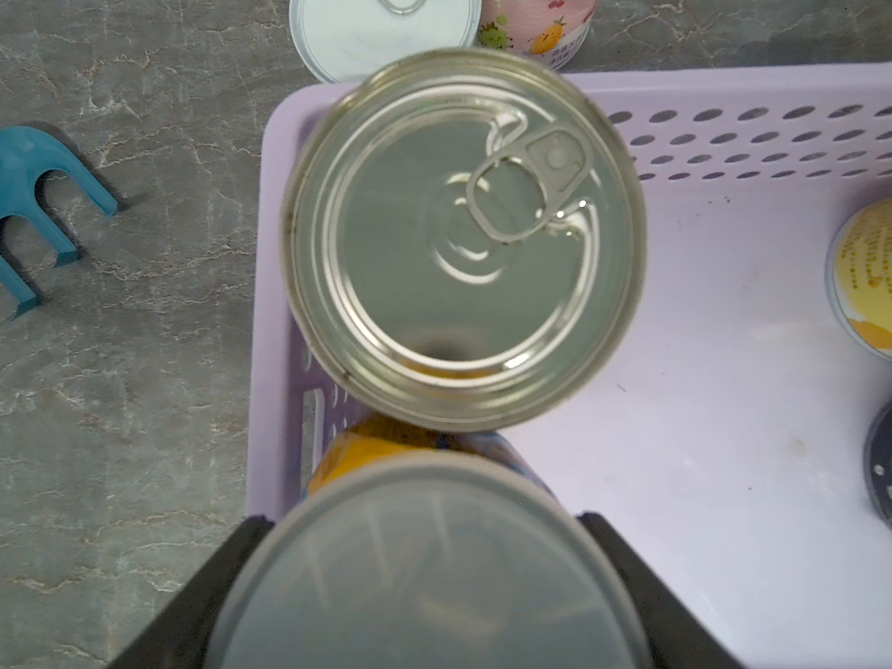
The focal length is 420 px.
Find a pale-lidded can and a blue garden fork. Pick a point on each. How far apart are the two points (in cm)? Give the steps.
Pale-lidded can: at (464, 240), depth ≈ 9.6 cm
Blue garden fork: at (4, 160), depth ≈ 22.4 cm
Difference in the image plane ≈ 23.8 cm
Depth difference = 22.4 - 9.6 = 12.8 cm
Straight-line distance = √(difference in the image plane² + depth difference²) = √(23.8² + 12.8²) = 27.0 cm
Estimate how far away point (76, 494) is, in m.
0.212
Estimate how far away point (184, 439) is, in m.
0.212
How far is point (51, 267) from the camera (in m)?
0.226
